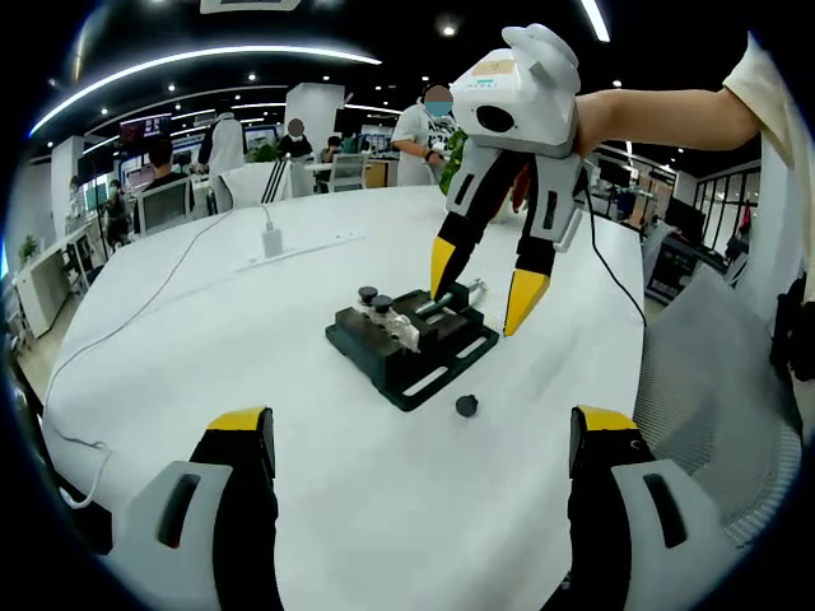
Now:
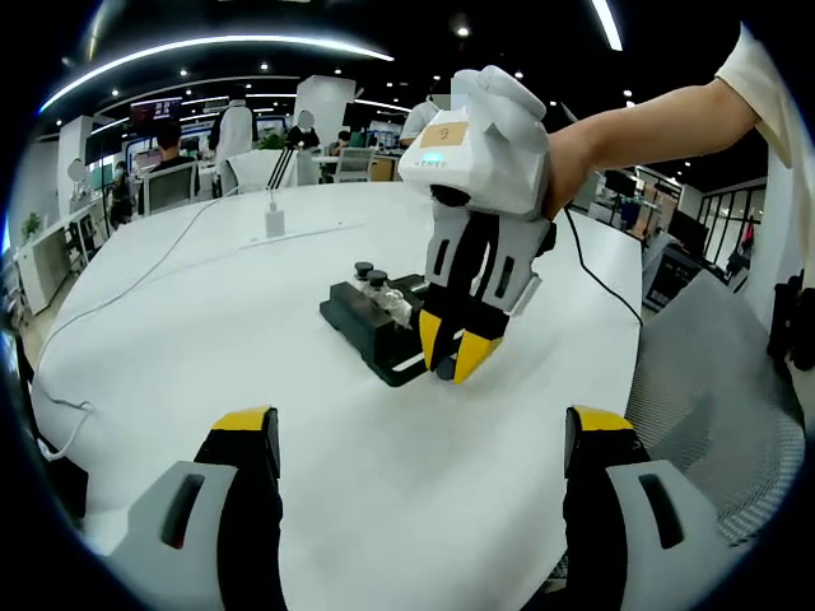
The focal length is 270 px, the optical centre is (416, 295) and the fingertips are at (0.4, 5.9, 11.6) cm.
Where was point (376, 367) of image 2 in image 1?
[387, 392]
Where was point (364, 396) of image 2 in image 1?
[375, 421]
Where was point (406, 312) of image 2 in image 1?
[414, 337]
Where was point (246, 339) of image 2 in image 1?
[253, 369]
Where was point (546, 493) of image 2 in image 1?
[553, 496]
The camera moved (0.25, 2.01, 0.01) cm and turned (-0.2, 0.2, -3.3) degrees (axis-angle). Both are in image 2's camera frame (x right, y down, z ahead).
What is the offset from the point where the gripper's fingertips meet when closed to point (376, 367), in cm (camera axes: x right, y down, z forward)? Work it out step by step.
In image 1: (387, 392)
Lens distortion: too large to triangulate
Estimated depth ≈ 22.0 cm
Right of the camera ≈ -3.4 cm
Down from the camera ≈ 6.0 cm
Offset = (right, down, depth) - fingertips = (-3.4, 6.0, 22.0) - (0.4, 5.9, 11.6) = (-3.8, 0.1, 10.4) cm
Between the fingers? no
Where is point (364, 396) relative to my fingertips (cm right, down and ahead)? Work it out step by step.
In image 1: (375, 421)
Lens distortion: too large to triangulate
Estimated depth ≈ 19.8 cm
Right of the camera ≈ -4.1 cm
Down from the camera ≈ 7.9 cm
Offset = (right, down, depth) - fingertips = (-4.1, 7.9, 19.8) - (0.4, 5.9, 11.6) = (-4.5, 2.0, 8.2) cm
Between the fingers? no
